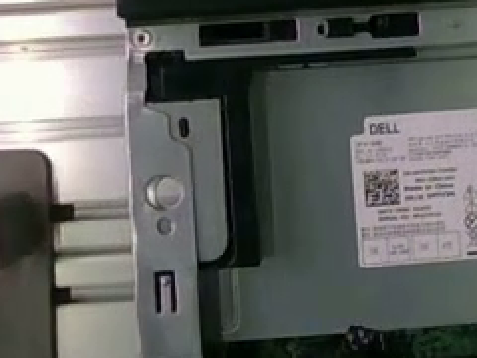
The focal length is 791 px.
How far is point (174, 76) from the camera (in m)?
0.214
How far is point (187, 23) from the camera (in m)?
0.215
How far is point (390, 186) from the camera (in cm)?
22.5
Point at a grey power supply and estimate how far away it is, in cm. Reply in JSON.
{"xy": [446, 186], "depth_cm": 22.5}
